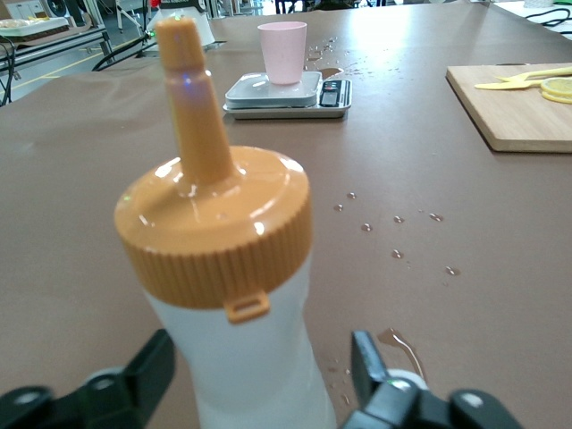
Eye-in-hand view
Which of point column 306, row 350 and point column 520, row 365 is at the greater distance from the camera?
point column 520, row 365
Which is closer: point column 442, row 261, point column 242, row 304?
point column 242, row 304
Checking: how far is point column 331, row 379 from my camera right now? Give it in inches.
8.3
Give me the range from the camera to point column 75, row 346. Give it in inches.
9.5
